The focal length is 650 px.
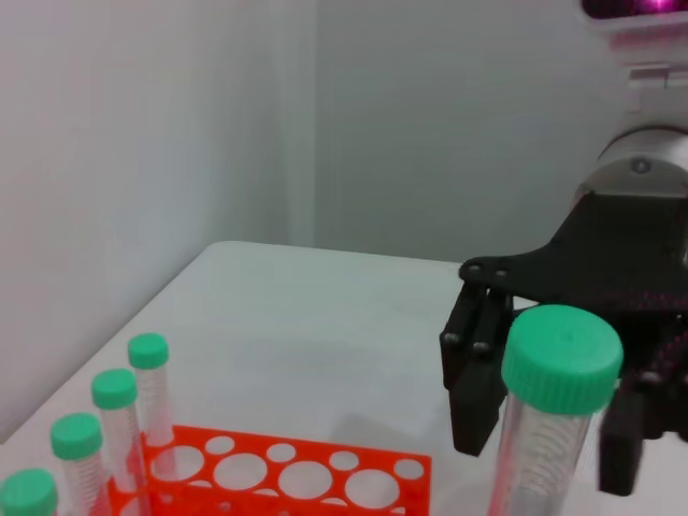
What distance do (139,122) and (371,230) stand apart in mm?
563

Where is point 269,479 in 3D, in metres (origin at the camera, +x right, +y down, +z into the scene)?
(-0.036, 0.117, 0.352)

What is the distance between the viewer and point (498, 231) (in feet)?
3.353

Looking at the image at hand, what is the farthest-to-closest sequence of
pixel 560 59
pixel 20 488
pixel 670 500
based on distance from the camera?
pixel 560 59, pixel 670 500, pixel 20 488

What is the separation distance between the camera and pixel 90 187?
1.690ft

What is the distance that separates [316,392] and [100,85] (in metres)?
0.290

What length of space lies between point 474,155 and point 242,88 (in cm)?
38.3

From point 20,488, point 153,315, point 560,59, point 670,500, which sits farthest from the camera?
point 560,59

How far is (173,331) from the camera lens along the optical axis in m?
0.569

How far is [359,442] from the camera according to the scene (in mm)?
455

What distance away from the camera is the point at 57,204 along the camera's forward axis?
0.480 meters

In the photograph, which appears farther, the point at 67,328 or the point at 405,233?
the point at 405,233

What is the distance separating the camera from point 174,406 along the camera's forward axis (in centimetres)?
48.1

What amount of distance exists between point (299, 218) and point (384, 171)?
153mm

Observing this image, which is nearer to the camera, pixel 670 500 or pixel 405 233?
pixel 670 500

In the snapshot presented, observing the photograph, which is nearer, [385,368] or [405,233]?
[385,368]

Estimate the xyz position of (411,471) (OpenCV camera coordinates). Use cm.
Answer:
(4.1, 11.8, 36.8)

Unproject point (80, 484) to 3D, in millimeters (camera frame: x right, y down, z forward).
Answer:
(-112, 98, 289)

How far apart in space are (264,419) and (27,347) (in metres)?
0.176

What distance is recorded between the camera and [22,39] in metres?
0.424

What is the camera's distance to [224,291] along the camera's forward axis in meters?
0.636

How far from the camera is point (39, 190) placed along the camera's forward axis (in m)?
0.460

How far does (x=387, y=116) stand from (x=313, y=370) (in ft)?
1.841
